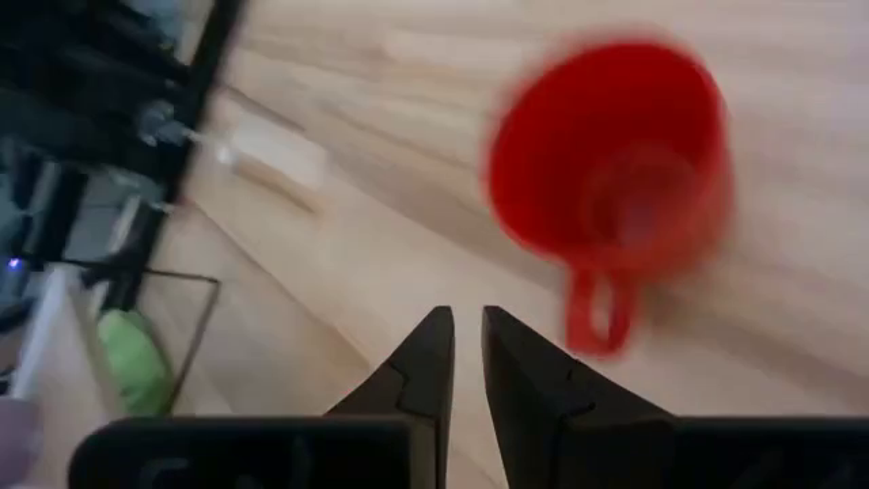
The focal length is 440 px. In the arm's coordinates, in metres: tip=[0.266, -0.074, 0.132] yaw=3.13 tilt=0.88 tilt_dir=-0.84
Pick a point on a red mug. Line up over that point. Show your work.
Red mug: pixel (611, 184)
Spot straight below the gripper: (629, 339)
Error right in the picture: about -0.002 m
Error up in the picture: about 0.081 m
Picture right, in the arm's axes = (cos(yaw), sin(yaw)) = (cos(3.13), sin(3.13)) = (-1.000, 0.012)
Picture up, in the arm's axes = (-sin(yaw), cos(yaw)) = (-0.012, -1.000)
Move = error right * picture right + error up * picture up = -0.002 * (-1.000, 0.012) + 0.081 * (-0.012, -1.000) = (0.001, -0.081) m
Target = tip + move = (0.266, -0.074) + (0.001, -0.081) = (0.267, -0.155) m
Length of the move = sqrt(0.001^2 + (-0.081)^2) = 0.081 m
Lined up before moving (within 0.02 m)? 0.081 >= 0.02, so no
